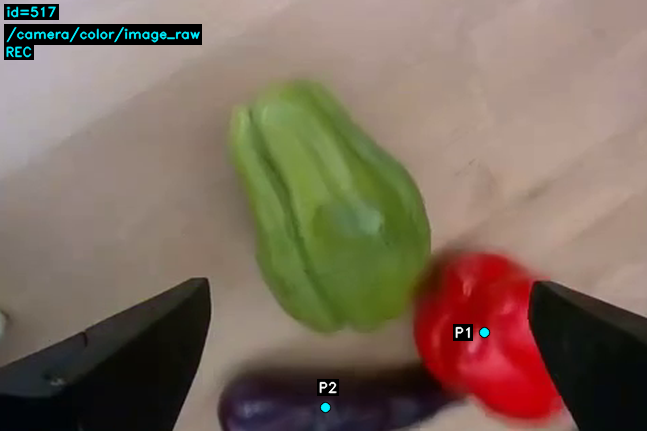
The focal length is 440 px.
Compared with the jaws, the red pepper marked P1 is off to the right.
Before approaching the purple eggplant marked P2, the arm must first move 0.005 metres left and 0.106 metres down.
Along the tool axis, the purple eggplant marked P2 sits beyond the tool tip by 0.076 metres.
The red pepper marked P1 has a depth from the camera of 0.188 metres.
